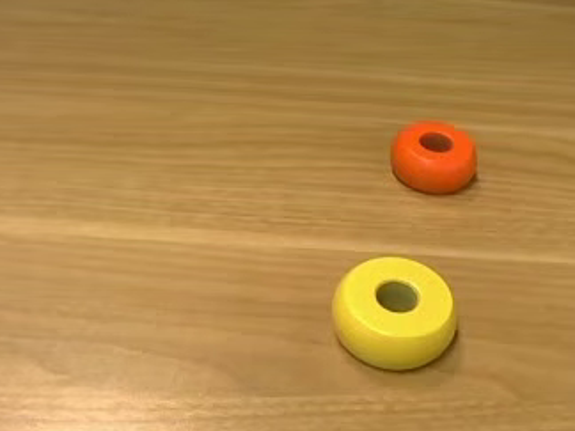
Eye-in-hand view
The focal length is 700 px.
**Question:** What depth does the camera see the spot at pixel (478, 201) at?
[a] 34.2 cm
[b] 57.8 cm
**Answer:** a

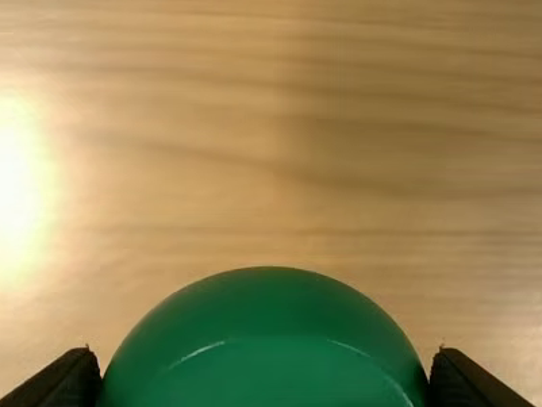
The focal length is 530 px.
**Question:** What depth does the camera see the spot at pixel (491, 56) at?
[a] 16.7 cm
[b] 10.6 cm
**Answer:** a

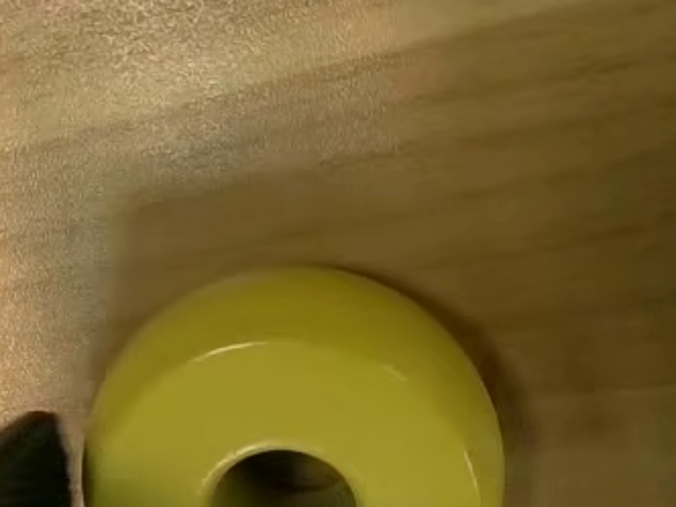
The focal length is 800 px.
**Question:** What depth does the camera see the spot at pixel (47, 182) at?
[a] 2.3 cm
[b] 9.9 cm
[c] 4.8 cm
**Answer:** b

